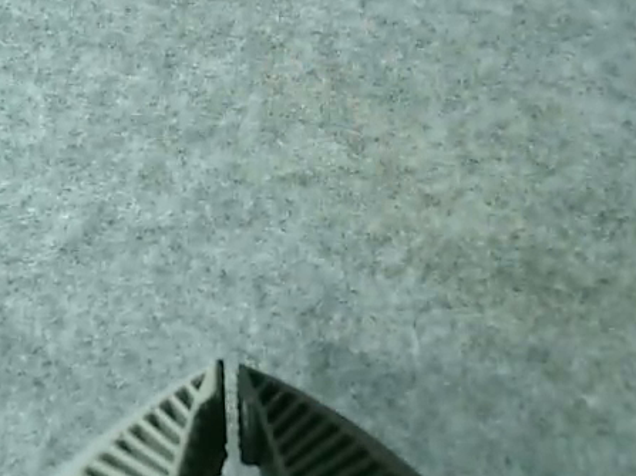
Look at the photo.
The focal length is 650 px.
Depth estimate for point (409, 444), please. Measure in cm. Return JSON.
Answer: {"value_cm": 17}
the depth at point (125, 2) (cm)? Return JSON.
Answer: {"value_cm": 21}
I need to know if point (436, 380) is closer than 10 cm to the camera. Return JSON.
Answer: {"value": false}
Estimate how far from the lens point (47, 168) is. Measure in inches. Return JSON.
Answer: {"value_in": 8}
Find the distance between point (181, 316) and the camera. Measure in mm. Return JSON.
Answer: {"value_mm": 181}
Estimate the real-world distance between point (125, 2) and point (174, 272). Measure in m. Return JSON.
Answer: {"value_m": 0.09}
